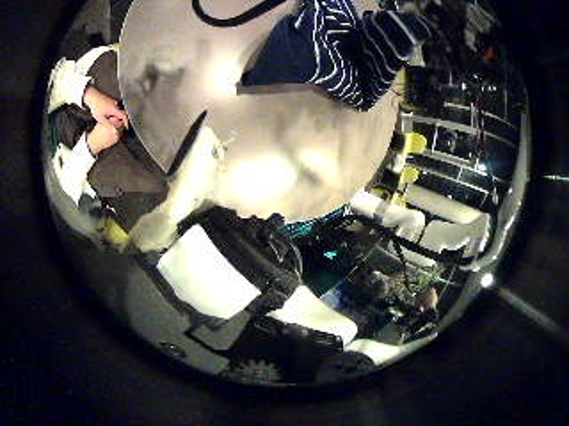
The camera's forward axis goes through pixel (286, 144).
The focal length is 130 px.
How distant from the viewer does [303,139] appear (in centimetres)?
23.5

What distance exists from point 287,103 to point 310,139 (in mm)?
79

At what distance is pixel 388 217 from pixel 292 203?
1.334 feet

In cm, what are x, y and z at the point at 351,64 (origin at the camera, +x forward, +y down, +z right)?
(20.5, -14.2, 11.6)

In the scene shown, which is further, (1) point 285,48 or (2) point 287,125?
(2) point 287,125

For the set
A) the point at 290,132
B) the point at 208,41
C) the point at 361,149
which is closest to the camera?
the point at 208,41

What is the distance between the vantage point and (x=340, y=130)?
288mm

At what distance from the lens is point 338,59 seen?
0.581 ft

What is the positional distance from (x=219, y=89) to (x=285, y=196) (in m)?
0.204

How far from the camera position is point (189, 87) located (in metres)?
0.128

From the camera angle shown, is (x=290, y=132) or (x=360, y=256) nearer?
(x=290, y=132)

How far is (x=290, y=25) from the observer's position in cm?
13.4

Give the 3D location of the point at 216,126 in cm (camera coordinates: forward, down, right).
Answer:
(15.6, -2.1, -8.8)

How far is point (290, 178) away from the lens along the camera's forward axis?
237mm

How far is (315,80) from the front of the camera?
0.179 meters

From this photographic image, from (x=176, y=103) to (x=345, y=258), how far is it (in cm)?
55.5

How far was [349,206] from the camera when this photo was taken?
1.695ft

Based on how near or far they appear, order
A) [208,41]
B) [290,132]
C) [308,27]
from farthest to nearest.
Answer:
[290,132] → [308,27] → [208,41]

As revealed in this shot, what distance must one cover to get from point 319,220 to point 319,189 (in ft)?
0.747

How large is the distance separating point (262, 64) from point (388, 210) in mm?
578

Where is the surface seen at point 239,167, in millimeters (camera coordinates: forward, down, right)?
(182, 34, -67)

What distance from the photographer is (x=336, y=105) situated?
0.266 metres

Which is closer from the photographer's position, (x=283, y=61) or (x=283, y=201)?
(x=283, y=61)
